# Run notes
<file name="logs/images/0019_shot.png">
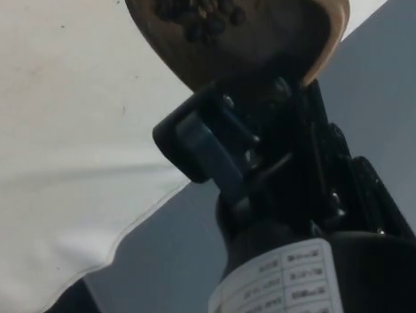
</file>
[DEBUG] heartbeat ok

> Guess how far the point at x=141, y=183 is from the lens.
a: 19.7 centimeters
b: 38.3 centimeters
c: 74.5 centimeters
c: 74.5 centimeters
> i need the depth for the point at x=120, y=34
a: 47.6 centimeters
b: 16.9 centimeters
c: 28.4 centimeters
a: 47.6 centimeters
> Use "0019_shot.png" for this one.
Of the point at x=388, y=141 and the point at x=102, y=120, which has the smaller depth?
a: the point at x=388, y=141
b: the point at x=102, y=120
b: the point at x=102, y=120
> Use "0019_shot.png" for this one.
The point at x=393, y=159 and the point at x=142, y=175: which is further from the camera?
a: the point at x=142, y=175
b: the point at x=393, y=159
b: the point at x=393, y=159
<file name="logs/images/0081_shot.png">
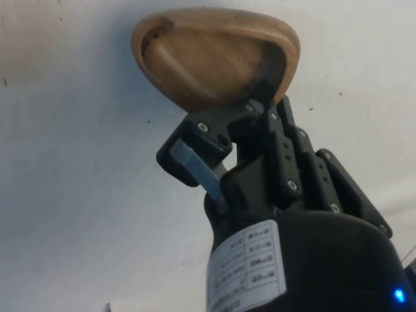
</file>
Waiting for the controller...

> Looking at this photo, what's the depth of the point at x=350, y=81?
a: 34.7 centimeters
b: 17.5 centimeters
a: 34.7 centimeters
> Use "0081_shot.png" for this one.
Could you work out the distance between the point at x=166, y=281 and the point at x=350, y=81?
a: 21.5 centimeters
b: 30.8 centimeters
b: 30.8 centimeters
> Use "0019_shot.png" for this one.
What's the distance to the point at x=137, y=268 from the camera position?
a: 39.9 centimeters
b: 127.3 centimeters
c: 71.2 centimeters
b: 127.3 centimeters
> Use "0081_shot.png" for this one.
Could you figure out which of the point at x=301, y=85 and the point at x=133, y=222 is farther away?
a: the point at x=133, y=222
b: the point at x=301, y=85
a: the point at x=133, y=222
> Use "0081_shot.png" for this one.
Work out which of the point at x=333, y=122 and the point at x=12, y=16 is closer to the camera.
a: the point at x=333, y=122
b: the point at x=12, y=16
b: the point at x=12, y=16
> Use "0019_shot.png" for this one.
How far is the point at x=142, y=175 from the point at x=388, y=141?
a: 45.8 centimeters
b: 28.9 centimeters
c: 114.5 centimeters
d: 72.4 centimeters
d: 72.4 centimeters
